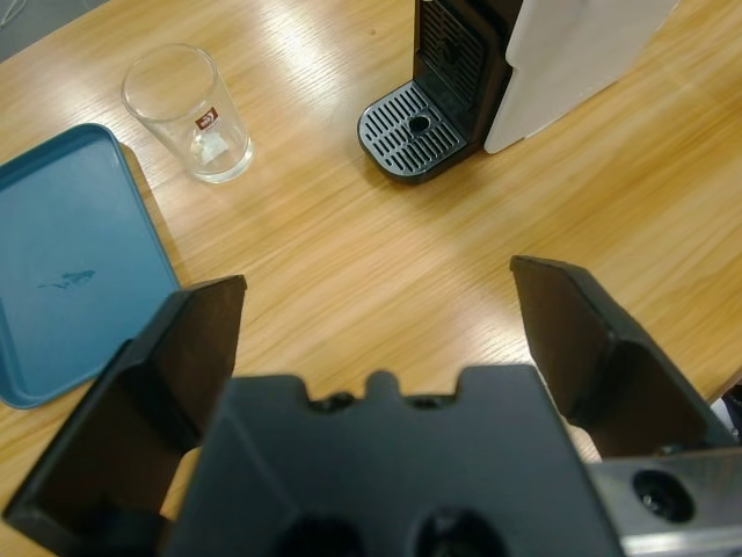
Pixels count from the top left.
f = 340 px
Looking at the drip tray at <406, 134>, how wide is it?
~73 mm.
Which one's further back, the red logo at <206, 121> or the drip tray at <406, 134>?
The drip tray.
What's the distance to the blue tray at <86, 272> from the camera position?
~306 mm.
